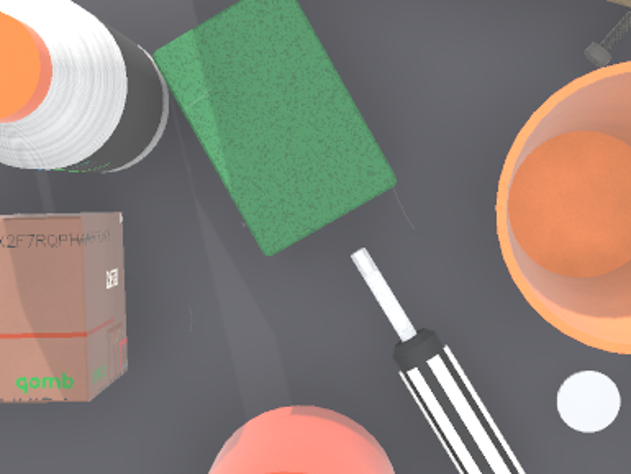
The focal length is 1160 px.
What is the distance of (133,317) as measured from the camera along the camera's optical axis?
18.42 inches

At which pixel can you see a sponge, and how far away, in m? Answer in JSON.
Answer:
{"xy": [274, 117], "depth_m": 0.436}

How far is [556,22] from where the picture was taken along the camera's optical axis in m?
0.458

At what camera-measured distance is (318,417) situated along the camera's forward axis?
447 mm

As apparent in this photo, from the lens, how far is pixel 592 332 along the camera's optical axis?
14.52 inches

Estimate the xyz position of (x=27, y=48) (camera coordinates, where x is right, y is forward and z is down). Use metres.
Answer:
(-0.079, 0.317, -0.051)

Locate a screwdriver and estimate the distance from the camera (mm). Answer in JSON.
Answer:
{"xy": [448, 401], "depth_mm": 445}

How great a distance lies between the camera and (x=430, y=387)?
0.446 m

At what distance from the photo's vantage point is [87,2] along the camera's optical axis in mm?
463

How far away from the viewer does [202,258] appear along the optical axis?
18.35 inches

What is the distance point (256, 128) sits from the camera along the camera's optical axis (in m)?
0.436
